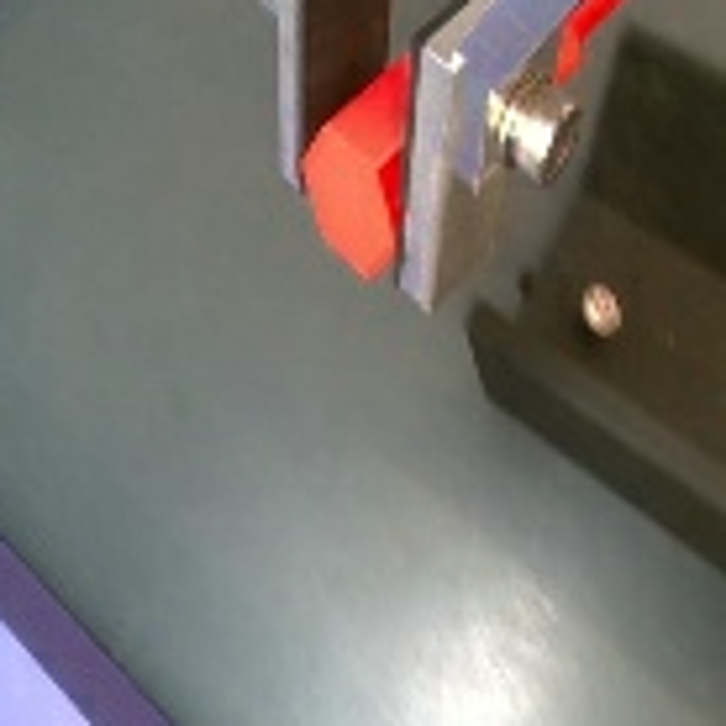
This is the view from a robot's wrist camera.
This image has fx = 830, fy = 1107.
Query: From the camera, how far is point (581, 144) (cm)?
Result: It's about 27.5cm away.
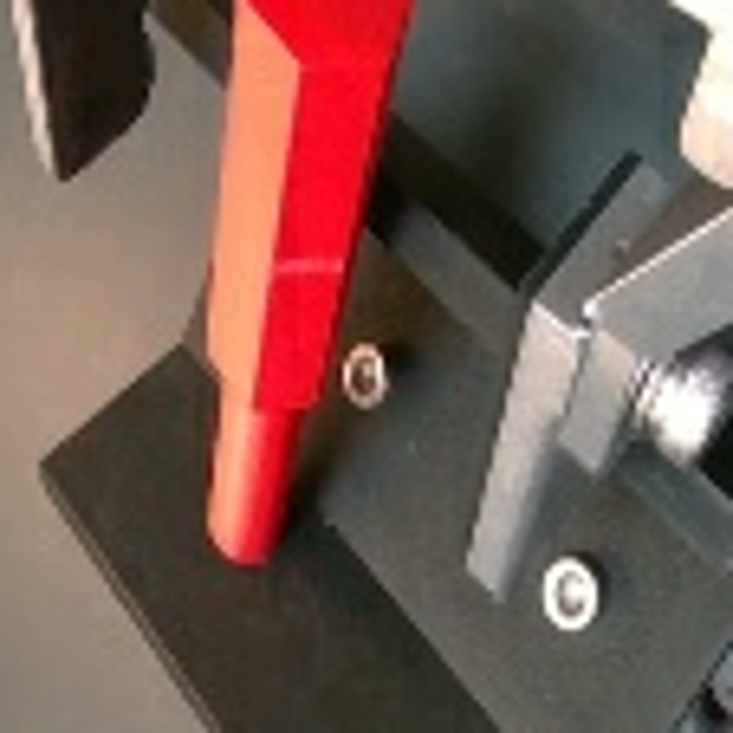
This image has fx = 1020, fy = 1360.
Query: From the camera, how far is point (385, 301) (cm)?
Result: It's about 20.4cm away.
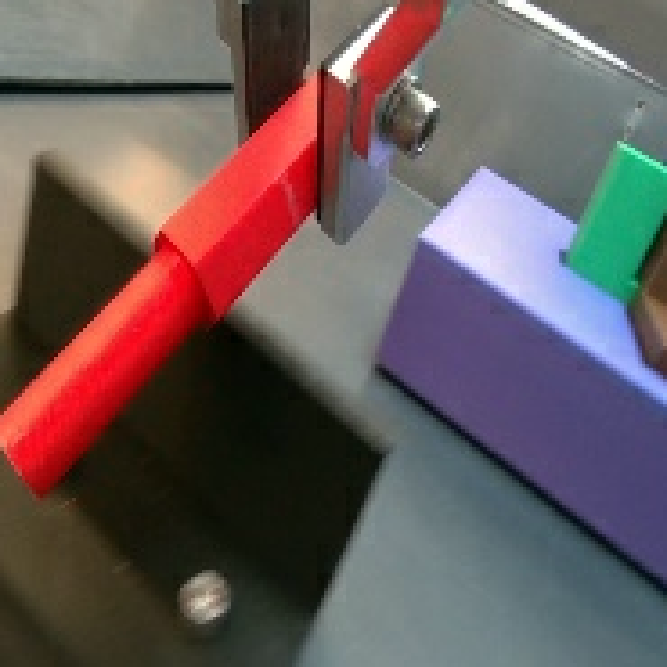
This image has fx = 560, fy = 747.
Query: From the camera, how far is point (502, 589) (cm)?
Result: It's about 20.1cm away.
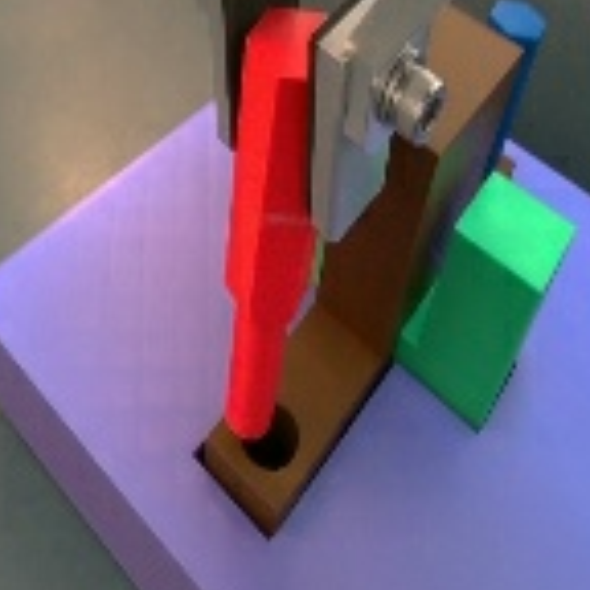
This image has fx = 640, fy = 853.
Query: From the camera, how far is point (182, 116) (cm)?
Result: It's about 38.6cm away.
